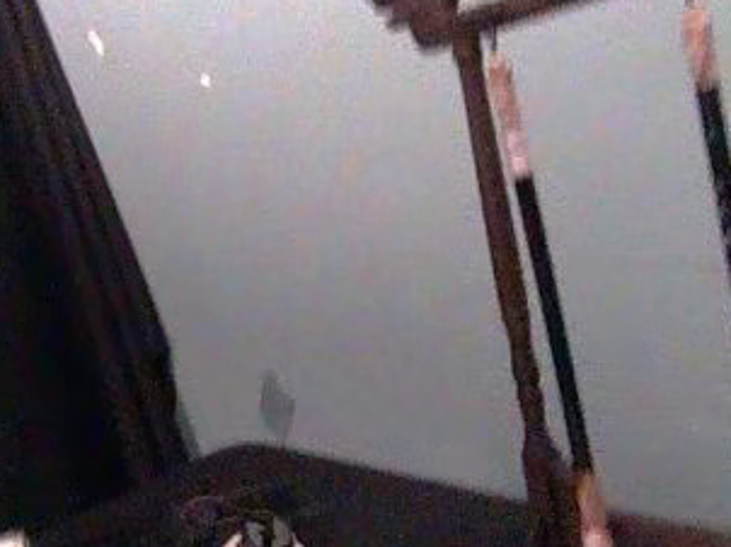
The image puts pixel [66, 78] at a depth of 105 centimeters.
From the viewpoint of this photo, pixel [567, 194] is 62 centimeters away.
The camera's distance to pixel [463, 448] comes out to 77 centimeters.
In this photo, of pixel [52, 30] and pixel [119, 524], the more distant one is pixel [52, 30].
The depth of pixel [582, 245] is 62 centimeters.
